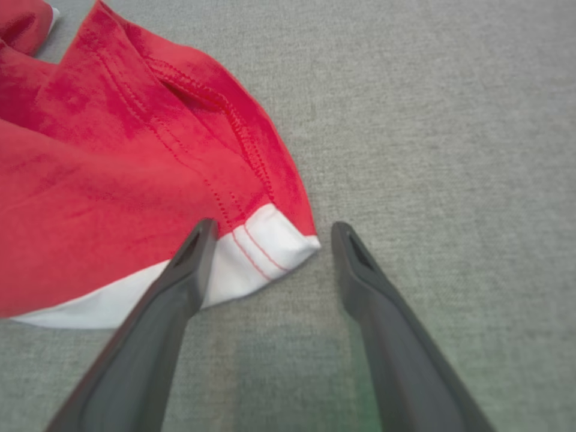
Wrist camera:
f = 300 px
### Report the depth value at the point at 197,141.
4.8 inches

### If I'm looking through this camera, how far away is the point at 306,250?
3.8 inches

### Compute the norm of the vector from the point at 197,141 to the point at 45,204.
2.4 inches

### How far is the point at 306,250 to the point at 255,389?
1.7 inches

### What's the distance to the point at 45,204 from the camera position?
4.2 inches

